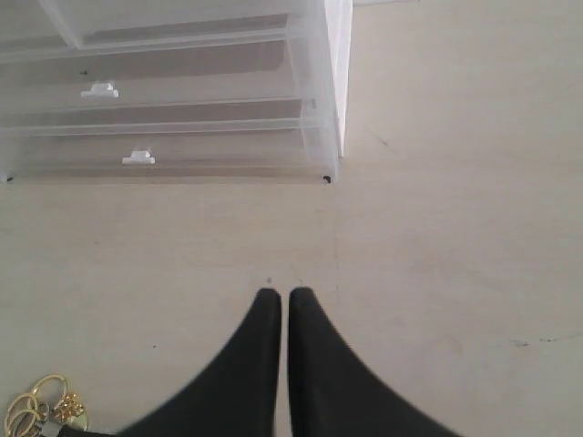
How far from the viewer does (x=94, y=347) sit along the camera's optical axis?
0.346m

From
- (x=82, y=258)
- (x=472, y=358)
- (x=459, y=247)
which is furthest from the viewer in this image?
(x=82, y=258)

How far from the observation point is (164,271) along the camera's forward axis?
372 mm

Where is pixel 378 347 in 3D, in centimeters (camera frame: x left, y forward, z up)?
(-6.0, 30.4, -10.0)

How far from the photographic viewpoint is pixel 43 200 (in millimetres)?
447

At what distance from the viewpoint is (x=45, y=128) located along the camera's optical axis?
403 mm

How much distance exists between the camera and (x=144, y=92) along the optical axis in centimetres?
35.1

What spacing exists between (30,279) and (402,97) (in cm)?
37.6

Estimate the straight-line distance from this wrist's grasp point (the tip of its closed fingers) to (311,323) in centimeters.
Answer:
2.6

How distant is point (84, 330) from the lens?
0.356 m

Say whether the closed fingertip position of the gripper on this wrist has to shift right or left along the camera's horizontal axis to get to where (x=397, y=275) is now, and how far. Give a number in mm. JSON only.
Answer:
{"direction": "right", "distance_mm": 80}

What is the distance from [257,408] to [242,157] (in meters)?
0.350

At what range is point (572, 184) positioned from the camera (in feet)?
1.139

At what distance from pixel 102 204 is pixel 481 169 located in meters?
0.341

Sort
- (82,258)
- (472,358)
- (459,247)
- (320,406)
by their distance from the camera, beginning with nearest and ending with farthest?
(320,406), (472,358), (459,247), (82,258)

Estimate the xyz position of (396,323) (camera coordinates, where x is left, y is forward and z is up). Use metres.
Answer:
(-0.074, 0.311, -0.086)

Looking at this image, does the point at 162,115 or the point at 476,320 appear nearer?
the point at 476,320

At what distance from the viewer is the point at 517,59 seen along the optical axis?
1.423 feet

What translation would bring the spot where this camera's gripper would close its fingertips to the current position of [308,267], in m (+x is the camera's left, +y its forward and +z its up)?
(-0.015, 0.229, -0.021)

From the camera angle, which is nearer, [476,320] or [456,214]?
[476,320]

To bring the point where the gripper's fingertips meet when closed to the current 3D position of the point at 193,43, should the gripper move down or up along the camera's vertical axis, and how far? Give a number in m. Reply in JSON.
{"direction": "up", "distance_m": 0.137}

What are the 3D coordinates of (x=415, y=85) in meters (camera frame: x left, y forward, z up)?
(-0.123, 0.440, 0.112)

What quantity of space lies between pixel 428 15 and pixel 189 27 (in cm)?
30.8

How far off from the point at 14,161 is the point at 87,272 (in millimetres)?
167

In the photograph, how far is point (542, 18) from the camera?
0.460m

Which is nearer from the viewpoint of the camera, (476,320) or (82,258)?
(476,320)

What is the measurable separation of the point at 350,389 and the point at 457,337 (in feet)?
0.839
